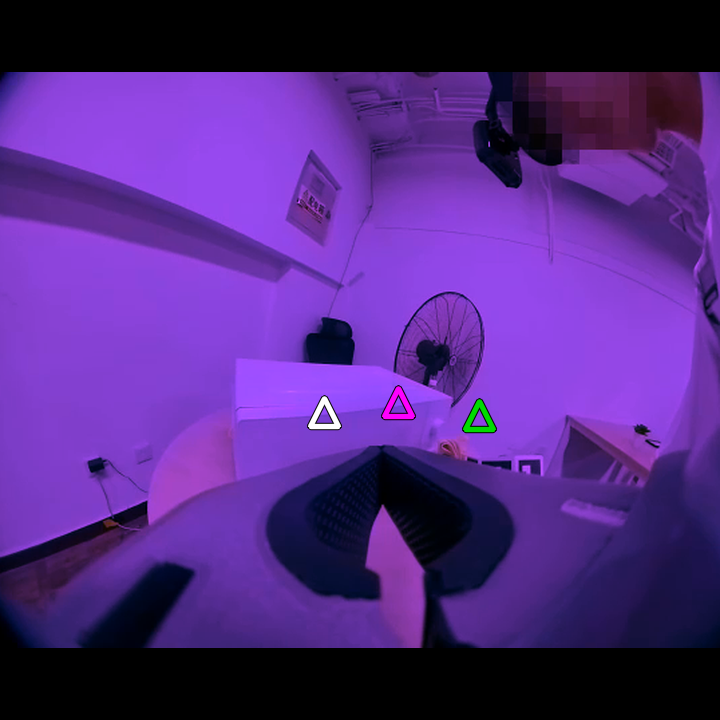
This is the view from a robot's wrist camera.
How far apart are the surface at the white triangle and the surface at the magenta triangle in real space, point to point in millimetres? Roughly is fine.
153 millimetres

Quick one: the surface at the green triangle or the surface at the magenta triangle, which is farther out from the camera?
the surface at the green triangle

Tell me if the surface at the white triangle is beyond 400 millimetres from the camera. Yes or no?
no

